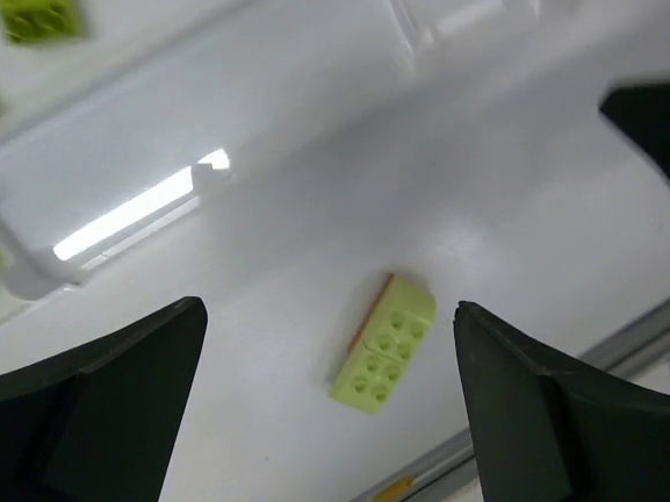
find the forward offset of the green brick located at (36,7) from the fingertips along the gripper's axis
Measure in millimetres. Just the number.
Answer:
147
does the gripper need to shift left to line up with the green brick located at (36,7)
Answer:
Yes.
